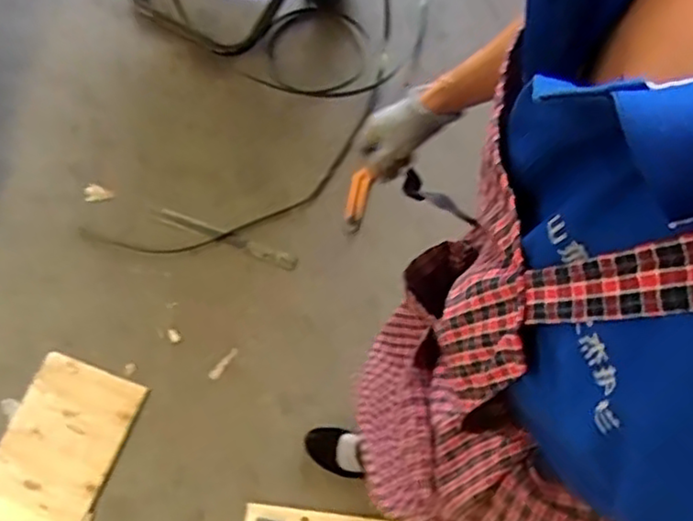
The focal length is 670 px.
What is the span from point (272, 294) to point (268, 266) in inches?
2.73

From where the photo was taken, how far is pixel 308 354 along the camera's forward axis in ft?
4.987

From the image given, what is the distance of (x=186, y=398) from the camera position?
1461mm

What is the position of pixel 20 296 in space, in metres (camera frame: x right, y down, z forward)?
(-0.720, 0.080, 1.479)

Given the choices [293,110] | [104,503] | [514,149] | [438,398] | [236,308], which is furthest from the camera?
[293,110]

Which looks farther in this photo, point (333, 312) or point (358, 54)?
point (358, 54)

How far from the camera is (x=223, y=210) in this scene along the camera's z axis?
1.610 meters

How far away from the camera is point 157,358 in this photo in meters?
1.480

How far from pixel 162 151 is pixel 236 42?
1.349ft

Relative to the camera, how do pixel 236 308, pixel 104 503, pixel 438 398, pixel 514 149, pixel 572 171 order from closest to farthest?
pixel 572 171 < pixel 514 149 < pixel 438 398 < pixel 104 503 < pixel 236 308

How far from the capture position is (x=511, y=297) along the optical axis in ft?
0.964

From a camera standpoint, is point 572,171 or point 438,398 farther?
point 438,398

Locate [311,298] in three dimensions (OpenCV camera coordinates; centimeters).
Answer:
(-8.2, 8.9, 155.7)

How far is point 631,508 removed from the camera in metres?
0.231

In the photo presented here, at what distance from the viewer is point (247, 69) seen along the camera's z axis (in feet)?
5.811

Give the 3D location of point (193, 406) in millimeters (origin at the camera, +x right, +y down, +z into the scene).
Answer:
(-332, 318, 1457)

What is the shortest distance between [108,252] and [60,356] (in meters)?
0.252

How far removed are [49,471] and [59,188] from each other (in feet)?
2.098

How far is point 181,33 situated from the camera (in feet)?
5.955

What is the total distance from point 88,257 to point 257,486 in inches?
25.10

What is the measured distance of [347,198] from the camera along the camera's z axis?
162.8 centimetres

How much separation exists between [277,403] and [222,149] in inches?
25.19
